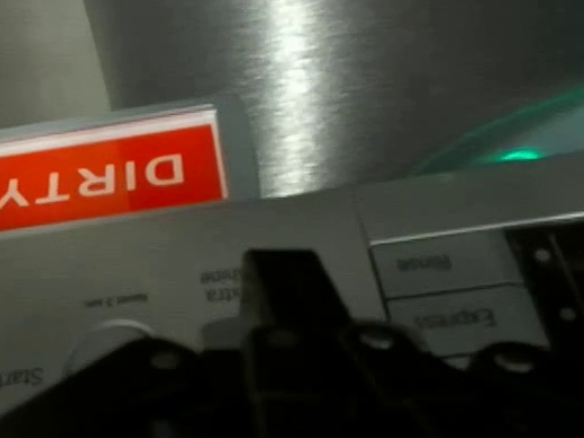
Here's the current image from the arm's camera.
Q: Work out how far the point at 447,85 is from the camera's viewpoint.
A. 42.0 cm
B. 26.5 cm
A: B. 26.5 cm
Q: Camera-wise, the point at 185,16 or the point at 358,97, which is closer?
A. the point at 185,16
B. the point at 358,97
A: B. the point at 358,97
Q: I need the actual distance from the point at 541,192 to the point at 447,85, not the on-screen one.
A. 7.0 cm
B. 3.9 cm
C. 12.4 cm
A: A. 7.0 cm
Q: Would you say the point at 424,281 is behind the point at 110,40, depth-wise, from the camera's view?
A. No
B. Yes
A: A. No
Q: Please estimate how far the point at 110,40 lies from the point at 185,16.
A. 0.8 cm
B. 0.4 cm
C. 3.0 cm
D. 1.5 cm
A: C. 3.0 cm
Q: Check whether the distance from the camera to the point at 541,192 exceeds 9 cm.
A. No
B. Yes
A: B. Yes
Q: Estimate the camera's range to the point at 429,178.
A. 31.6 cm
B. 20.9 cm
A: B. 20.9 cm
